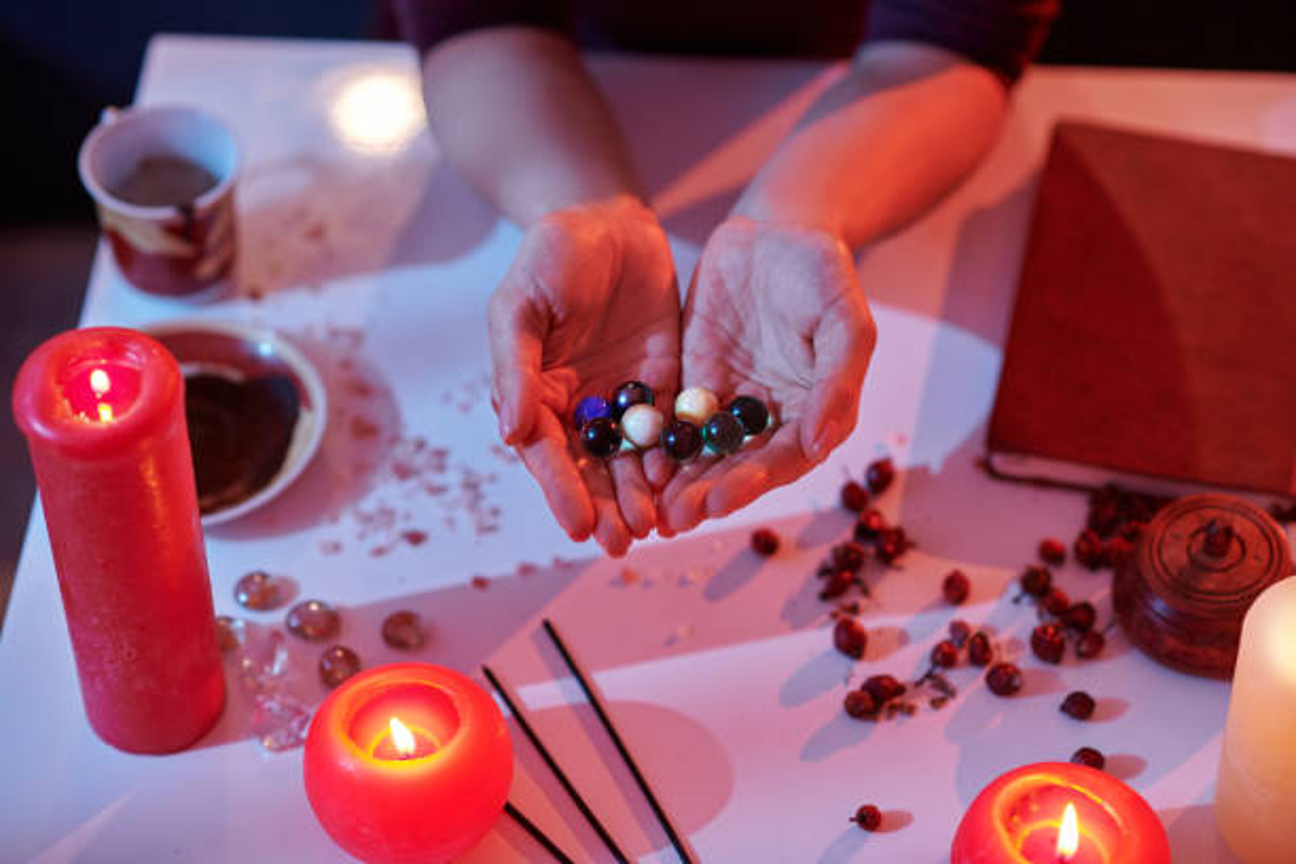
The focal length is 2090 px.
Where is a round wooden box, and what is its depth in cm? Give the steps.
Pixel: (1199, 581)
Endpoints: (1148, 653), (1250, 505)
Apparent size = sqrt((1250 - 1148)**2 + (653 - 505)**2) = 180 px
Real size ~ 8.3 cm
Depth = focal length * real size / apparent size = 2090 * 8.3 / 180 = 96.4 cm
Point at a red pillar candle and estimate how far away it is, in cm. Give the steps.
Pixel: (123, 532)
Endpoints: (90, 329), (162, 752)
Apparent size = sqrt((162 - 90)**2 + (752 - 329)**2) = 429 px
Real size ~ 17.7 cm
Depth = focal length * real size / apparent size = 2090 * 17.7 / 429 = 86.2 cm
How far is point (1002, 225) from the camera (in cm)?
118.2
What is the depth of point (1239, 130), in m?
1.237
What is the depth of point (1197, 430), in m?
1.073
